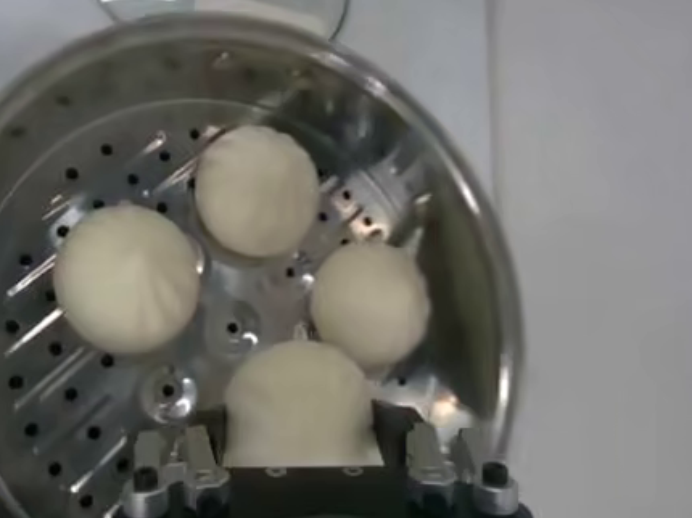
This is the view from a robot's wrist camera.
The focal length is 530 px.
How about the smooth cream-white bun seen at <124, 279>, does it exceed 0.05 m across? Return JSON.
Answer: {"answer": true}
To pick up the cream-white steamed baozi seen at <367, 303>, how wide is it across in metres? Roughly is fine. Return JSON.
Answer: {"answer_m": 0.07}
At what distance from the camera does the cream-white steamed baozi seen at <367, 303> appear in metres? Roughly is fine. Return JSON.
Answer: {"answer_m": 0.29}
